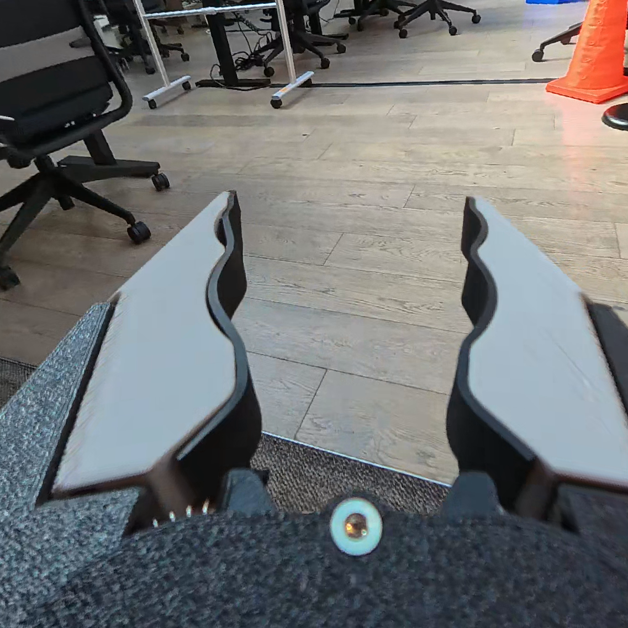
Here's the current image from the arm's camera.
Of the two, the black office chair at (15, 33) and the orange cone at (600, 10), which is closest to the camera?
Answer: The black office chair
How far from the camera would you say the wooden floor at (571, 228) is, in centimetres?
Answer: 115.0 centimetres
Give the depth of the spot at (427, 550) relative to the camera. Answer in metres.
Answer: 0.054 metres
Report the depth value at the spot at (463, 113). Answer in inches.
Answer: 73.1 inches
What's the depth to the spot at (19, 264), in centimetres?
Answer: 153.9 centimetres
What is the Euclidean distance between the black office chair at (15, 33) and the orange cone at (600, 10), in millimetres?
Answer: 2074 millimetres
